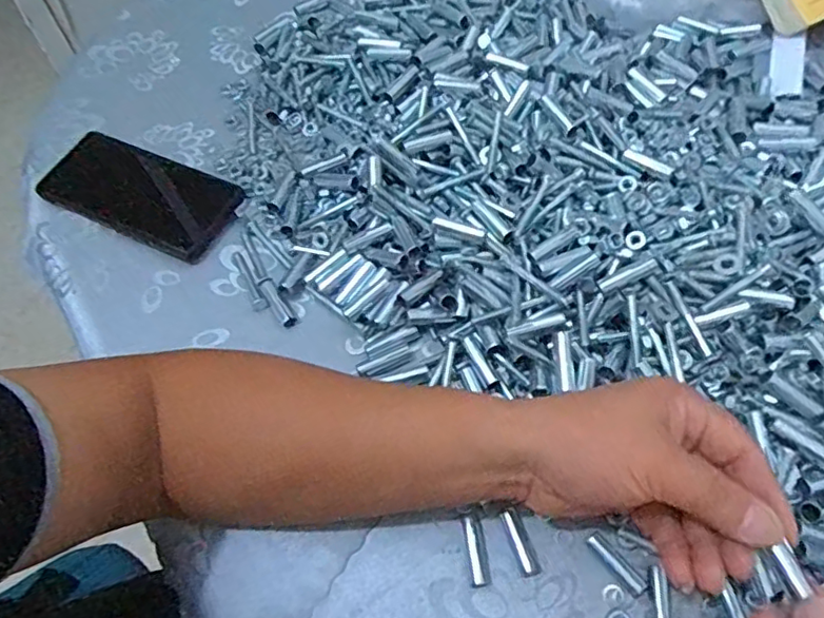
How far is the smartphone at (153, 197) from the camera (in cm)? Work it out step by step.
Edge pixels: (59, 161), (223, 231)
Physical size across the view ~ 14.7 cm
Apparent size = sqrt((223 - 59)**2 + (231 - 161)**2) = 178 px
Focal length ~ 630 px
Depth = focal length * physical size / apparent size = 630 * 14.7 / 178 = 52.0 cm
